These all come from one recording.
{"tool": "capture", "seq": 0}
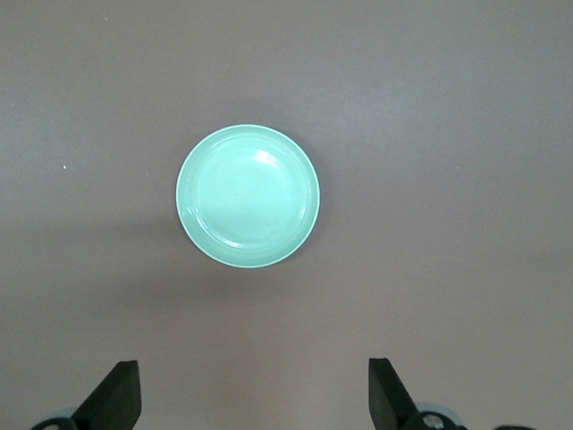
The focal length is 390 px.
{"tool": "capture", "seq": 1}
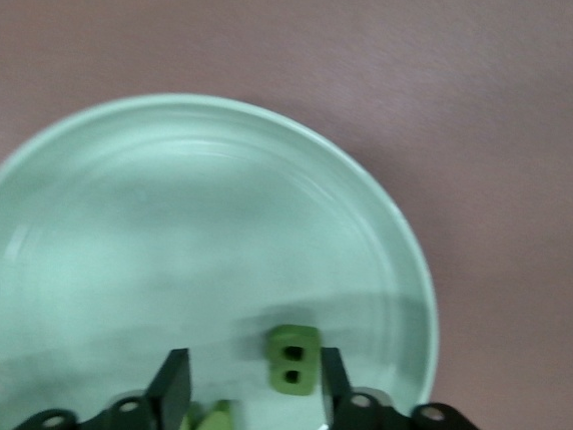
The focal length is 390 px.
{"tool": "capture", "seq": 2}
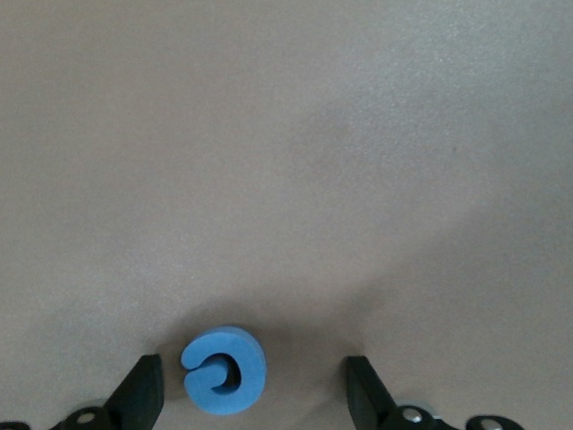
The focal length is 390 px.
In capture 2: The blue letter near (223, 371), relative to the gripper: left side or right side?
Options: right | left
left
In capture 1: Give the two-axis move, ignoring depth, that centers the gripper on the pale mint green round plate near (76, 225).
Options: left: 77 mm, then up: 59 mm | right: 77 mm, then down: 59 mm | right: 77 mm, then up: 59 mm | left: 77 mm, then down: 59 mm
left: 77 mm, then up: 59 mm
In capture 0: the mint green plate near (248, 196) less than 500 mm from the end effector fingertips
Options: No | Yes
Yes
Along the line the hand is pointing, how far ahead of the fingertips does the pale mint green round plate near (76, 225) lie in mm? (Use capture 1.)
11 mm
